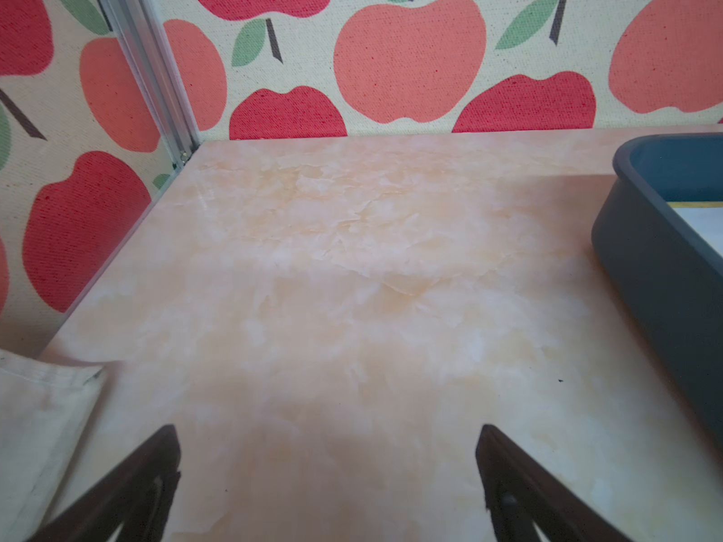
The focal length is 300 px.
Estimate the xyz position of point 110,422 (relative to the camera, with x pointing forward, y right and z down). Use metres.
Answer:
(0.168, -0.151, 0.085)

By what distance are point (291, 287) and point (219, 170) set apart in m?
0.218

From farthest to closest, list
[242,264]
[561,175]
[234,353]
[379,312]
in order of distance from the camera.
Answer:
[561,175] → [242,264] → [379,312] → [234,353]

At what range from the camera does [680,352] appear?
18.4 centimetres

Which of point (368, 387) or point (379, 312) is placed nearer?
point (368, 387)

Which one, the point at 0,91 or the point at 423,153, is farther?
the point at 423,153

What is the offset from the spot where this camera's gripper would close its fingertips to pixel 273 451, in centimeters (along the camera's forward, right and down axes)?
(6.7, -3.9, 4.3)

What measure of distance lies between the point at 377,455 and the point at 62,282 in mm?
331

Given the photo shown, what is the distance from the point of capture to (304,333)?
211mm

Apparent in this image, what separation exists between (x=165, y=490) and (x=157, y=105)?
0.460 metres

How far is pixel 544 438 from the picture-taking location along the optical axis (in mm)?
173

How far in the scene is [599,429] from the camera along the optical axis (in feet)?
0.578

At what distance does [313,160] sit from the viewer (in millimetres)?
376

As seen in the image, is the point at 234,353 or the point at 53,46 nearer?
the point at 234,353

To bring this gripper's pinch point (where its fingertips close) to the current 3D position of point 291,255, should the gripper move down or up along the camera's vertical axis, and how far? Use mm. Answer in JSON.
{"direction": "up", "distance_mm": 62}

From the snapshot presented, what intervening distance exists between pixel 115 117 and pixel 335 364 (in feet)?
1.247

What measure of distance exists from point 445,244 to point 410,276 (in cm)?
4.9

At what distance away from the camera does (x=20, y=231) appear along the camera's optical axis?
0.232m

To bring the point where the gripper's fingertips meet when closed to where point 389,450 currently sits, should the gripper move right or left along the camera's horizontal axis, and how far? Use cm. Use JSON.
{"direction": "right", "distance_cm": 2.4}

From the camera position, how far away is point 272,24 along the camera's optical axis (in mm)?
361

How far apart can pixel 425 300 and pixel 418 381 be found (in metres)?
0.061

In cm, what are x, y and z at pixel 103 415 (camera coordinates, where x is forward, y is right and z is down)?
(17.0, -15.7, 8.2)

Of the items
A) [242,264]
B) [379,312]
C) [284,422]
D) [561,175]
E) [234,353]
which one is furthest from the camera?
[561,175]

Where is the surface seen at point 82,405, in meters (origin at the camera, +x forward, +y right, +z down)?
(0.161, -0.162, 0.073)

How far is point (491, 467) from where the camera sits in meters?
0.091

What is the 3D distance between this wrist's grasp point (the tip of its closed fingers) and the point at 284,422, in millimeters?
91

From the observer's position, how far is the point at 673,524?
5.98 inches
